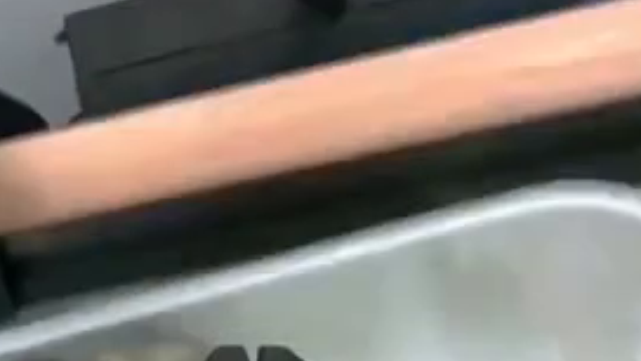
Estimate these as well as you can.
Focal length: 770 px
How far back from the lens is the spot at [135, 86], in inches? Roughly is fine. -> 22 inches
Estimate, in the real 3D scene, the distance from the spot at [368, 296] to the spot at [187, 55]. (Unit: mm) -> 416 millimetres
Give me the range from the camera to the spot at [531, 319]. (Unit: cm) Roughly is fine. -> 20 centimetres
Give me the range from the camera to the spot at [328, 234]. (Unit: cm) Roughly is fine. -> 19 centimetres
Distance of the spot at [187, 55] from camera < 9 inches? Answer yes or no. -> no
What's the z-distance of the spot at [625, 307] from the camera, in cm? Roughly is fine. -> 19 centimetres
